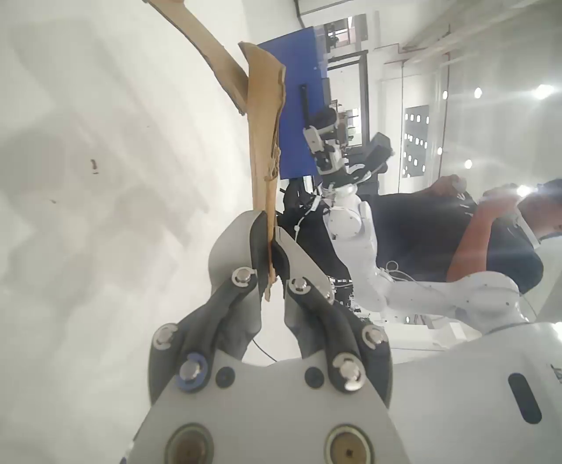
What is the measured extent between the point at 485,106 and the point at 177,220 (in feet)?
23.469

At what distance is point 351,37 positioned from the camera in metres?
5.417

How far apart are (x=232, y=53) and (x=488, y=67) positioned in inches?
279.99

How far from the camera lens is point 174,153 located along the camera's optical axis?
245 mm

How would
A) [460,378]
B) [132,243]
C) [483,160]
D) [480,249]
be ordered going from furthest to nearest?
[483,160] → [480,249] → [460,378] → [132,243]

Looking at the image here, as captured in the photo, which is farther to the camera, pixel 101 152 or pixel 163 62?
pixel 163 62

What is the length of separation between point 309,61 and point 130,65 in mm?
550

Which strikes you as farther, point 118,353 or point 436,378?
point 436,378

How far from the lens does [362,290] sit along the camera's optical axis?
2.066 ft

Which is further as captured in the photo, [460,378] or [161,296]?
[460,378]

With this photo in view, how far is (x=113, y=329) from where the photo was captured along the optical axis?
0.165 m

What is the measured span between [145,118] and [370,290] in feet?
2.129

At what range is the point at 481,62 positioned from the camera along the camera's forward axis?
4.296 metres

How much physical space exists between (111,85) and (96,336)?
0.211m

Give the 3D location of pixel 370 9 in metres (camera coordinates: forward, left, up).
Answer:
(4.380, -2.255, 5.107)

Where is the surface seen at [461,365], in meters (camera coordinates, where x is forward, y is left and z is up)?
(0.336, -0.327, -0.231)

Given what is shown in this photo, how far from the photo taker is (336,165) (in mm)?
423

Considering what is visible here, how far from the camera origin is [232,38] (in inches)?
16.01

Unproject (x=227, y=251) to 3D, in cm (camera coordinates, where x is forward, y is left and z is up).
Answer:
(10.6, 2.3, -0.9)

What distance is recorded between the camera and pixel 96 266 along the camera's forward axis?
0.158m

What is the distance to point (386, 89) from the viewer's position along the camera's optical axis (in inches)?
231.54

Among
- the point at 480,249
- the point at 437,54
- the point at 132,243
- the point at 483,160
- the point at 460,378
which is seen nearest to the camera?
the point at 132,243

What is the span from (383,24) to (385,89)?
159.4cm
